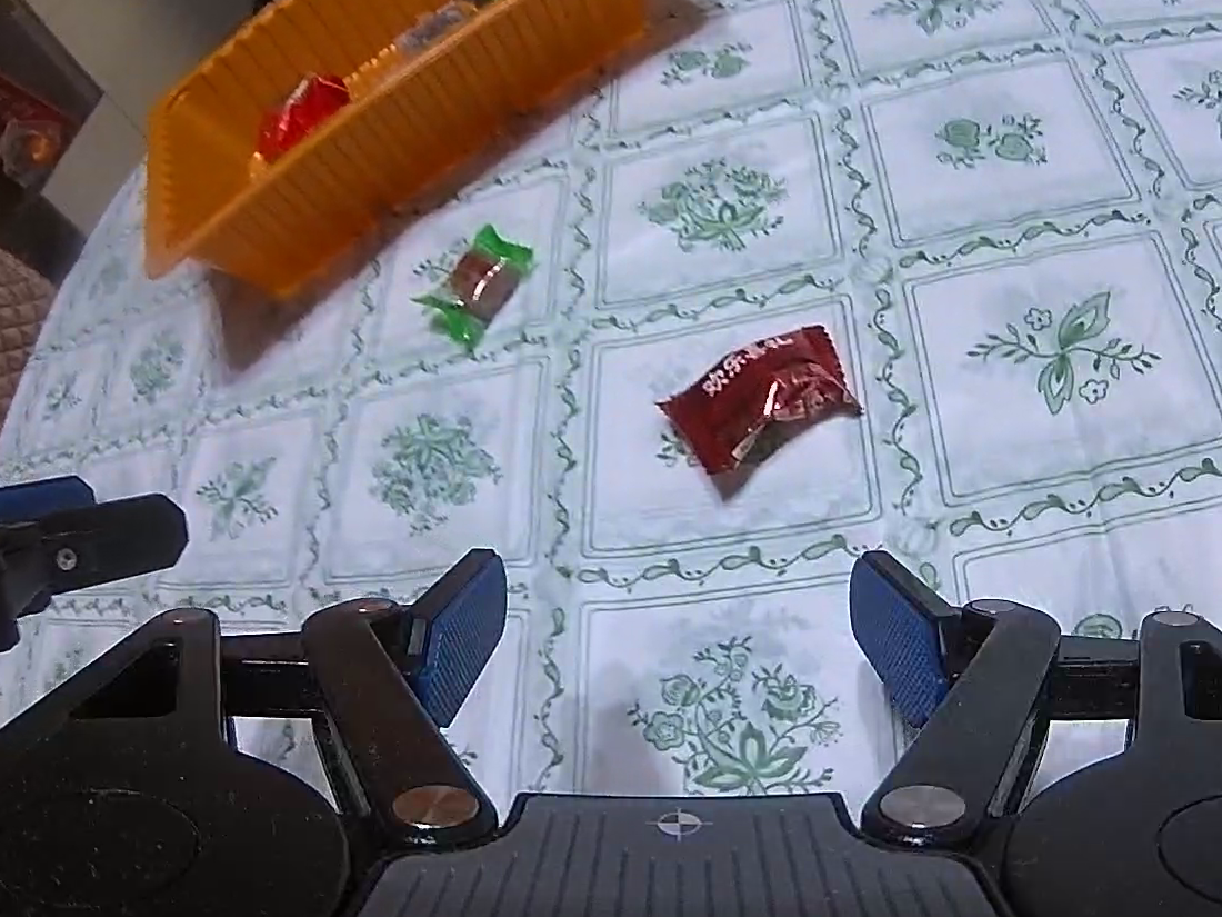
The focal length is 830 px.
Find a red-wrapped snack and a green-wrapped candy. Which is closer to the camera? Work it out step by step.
Red-wrapped snack: at (761, 406), depth ≈ 22.6 cm
Green-wrapped candy: at (478, 286), depth ≈ 29.5 cm
Depths: 22.6 < 29.5
Closer: red-wrapped snack
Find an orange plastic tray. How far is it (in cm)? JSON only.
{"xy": [370, 156], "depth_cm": 32.8}
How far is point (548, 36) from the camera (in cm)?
33.9
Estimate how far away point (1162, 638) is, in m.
0.08
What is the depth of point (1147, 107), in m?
0.25
